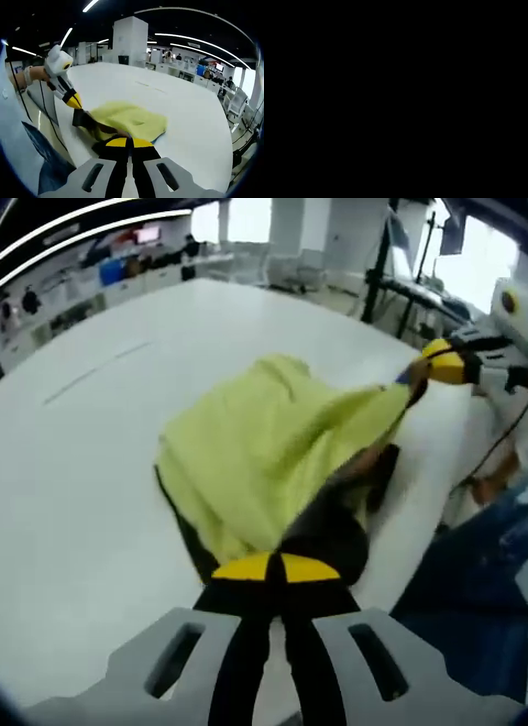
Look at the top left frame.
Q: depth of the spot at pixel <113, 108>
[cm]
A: 30.7 centimetres
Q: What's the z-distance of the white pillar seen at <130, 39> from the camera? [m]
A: 2.540 metres
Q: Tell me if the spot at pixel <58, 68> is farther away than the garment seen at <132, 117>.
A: No
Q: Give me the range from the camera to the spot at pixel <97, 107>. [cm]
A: 35.8 centimetres
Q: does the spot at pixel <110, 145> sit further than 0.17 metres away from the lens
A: No
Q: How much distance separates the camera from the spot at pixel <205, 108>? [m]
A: 0.382 metres
